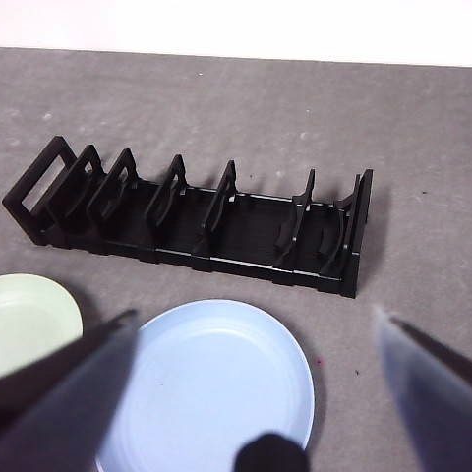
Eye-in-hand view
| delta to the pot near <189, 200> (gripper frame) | pot not visible |
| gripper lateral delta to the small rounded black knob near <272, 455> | right 0.7 cm |
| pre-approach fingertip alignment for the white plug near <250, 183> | white plug not found |
